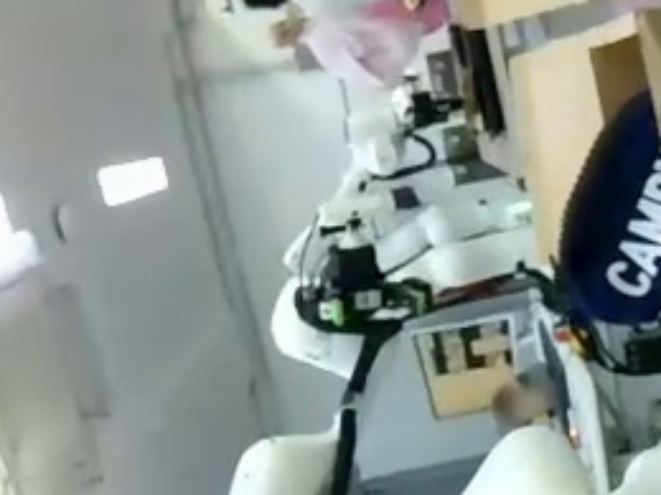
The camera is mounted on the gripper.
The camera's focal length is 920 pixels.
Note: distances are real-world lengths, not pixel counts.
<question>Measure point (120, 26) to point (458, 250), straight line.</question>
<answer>3.45 metres</answer>
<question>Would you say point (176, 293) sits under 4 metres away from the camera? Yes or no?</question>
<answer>no</answer>
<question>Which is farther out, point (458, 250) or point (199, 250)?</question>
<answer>point (199, 250)</answer>
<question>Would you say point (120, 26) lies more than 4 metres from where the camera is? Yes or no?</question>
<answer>yes</answer>
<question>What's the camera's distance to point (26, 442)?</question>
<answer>3.05 metres</answer>
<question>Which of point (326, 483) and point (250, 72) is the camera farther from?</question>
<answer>point (250, 72)</answer>
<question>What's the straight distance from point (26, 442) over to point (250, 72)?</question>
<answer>3.99 metres</answer>
